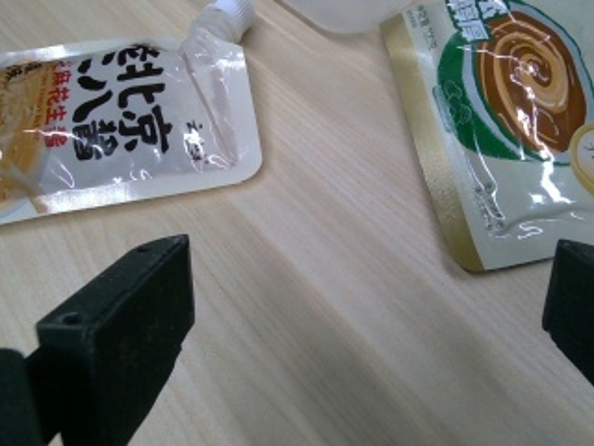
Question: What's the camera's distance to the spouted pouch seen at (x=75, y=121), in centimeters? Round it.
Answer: about 16 centimeters

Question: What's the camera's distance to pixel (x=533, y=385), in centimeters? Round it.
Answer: about 11 centimeters

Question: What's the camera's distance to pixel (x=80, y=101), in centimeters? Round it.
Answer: about 16 centimeters

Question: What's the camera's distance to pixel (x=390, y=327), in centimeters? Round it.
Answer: about 13 centimeters

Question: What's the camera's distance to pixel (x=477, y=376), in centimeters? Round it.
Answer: about 12 centimeters

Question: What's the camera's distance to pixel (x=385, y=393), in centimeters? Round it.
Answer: about 12 centimeters

